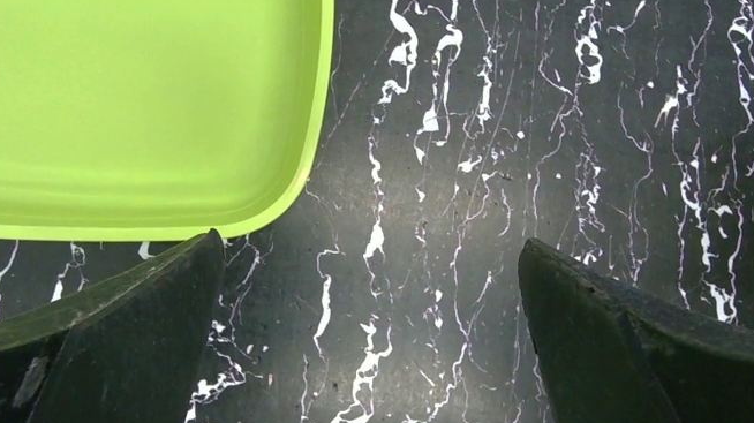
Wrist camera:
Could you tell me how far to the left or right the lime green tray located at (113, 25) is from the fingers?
204 mm left
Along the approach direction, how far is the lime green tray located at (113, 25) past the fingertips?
259 mm
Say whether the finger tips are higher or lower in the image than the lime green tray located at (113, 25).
lower
